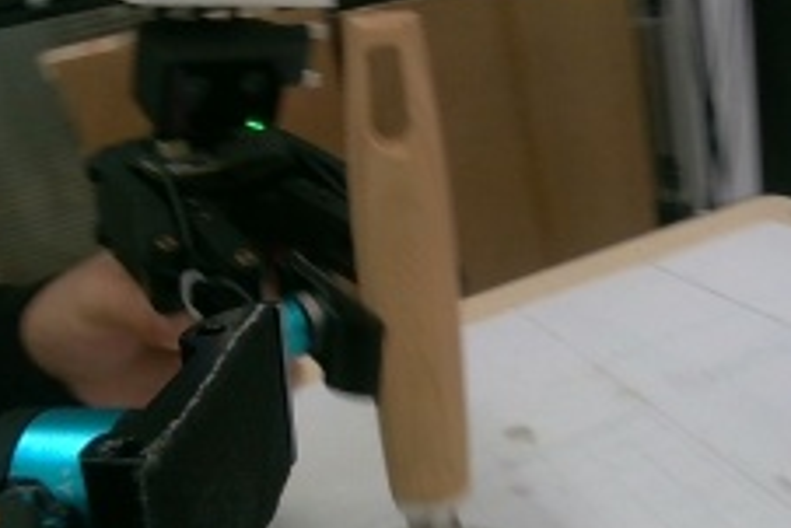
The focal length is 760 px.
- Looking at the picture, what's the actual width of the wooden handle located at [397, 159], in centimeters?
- 2.2 cm
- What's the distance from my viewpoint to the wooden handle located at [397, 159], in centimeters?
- 16.3 cm
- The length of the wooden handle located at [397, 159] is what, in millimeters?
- 116 mm
